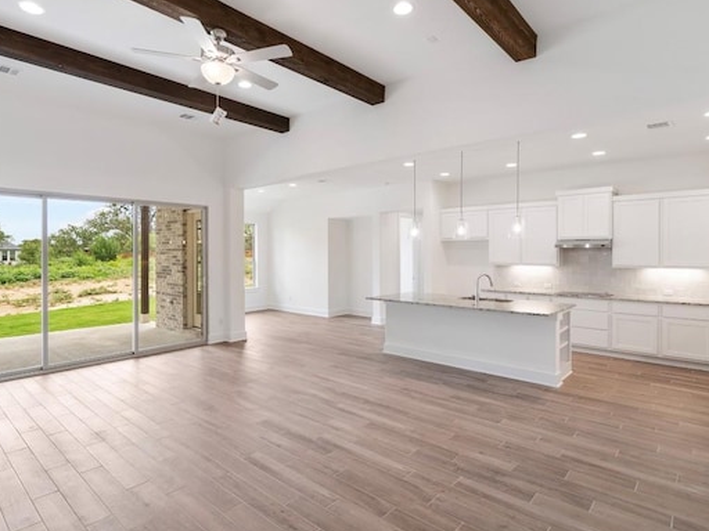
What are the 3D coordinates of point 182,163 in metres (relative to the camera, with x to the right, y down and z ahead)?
(-2.80, -1.65, 6.60)

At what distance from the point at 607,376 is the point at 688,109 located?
3.21 metres

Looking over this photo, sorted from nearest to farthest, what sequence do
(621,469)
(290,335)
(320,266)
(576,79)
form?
(621,469), (576,79), (290,335), (320,266)

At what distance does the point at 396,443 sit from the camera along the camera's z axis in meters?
3.40

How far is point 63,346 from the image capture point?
224 inches

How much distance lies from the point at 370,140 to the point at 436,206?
3.27 m

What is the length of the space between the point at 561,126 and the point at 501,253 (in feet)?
12.4

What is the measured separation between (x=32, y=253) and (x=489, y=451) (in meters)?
5.73

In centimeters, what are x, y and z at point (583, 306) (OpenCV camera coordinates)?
(345, 61, 652)

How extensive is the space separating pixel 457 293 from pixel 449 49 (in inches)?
204

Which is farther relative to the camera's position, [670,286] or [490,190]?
[490,190]

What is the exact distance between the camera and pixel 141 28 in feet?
11.7

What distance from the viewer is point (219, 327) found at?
714cm

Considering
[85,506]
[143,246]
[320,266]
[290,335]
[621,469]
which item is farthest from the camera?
[320,266]

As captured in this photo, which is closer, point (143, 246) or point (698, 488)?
point (698, 488)

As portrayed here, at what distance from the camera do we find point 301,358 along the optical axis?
604 cm

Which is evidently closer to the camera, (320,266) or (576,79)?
(576,79)

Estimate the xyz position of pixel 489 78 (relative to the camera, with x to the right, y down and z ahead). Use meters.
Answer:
(1.36, -1.90, 4.27)

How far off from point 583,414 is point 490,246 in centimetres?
390

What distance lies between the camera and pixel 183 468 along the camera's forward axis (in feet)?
9.74

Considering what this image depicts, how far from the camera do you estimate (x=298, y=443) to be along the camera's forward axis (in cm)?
338

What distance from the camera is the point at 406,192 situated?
8519 mm

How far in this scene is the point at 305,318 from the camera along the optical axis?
9716 mm
